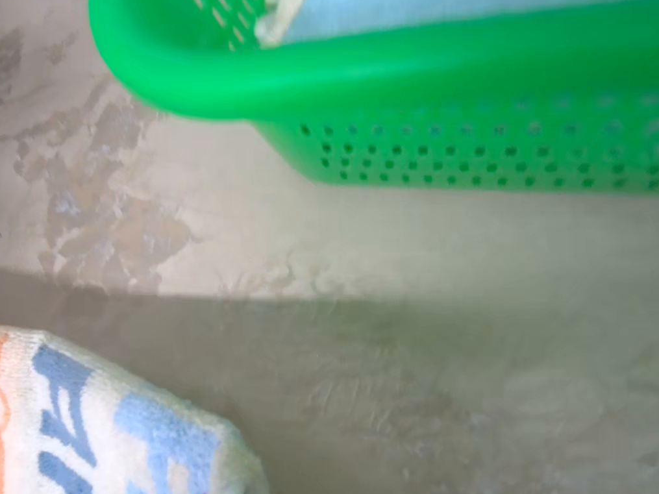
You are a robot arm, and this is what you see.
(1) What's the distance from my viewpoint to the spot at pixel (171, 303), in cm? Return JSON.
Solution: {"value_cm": 19}
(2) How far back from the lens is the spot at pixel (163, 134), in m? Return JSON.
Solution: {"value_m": 0.23}
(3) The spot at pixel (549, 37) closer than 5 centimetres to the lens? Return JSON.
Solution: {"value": false}
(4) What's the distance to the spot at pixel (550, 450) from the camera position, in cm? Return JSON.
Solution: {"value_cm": 14}
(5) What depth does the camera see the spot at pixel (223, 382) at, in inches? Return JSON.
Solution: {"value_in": 7}
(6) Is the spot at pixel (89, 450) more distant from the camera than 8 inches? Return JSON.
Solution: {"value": false}
